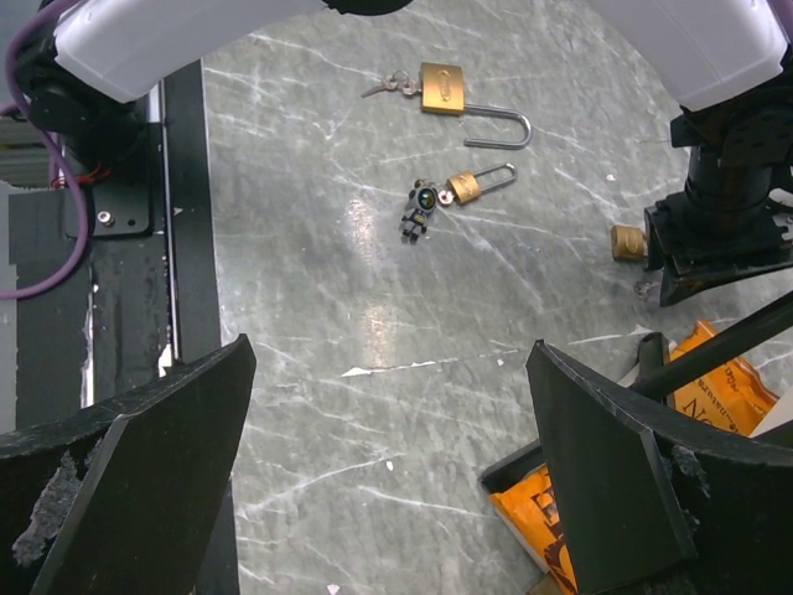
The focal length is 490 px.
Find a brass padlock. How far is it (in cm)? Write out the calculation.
Location: (441, 79)
Edges: (421, 88), (464, 88)
Apparent size = 464 − 421 = 43 px
Physical size ≈ 4.7 cm
Depth = focal length × physical size ÷ apparent size = 490 × 4.7 ÷ 43 = 53.6 cm
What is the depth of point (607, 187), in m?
0.55
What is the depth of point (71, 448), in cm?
7.2
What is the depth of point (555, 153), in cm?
54.8
